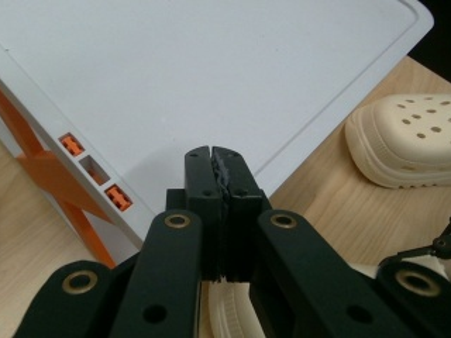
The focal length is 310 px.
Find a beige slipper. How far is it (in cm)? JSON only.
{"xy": [412, 131], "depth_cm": 30.0}
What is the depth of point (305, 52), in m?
0.16
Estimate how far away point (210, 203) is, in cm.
7.6
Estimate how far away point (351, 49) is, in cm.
17.2
